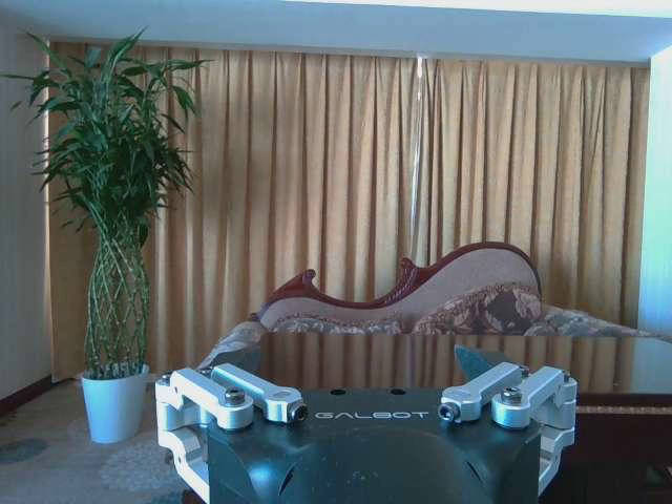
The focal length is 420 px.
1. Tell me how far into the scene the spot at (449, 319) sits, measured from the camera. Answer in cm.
214.0cm.
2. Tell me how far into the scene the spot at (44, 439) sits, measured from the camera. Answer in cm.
214.6cm.
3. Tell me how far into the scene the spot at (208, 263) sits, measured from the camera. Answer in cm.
287.7cm.
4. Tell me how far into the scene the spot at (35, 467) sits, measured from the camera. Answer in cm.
190.4cm.
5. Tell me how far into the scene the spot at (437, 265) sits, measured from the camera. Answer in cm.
241.6cm.
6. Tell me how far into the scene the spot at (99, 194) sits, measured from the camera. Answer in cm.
207.0cm.
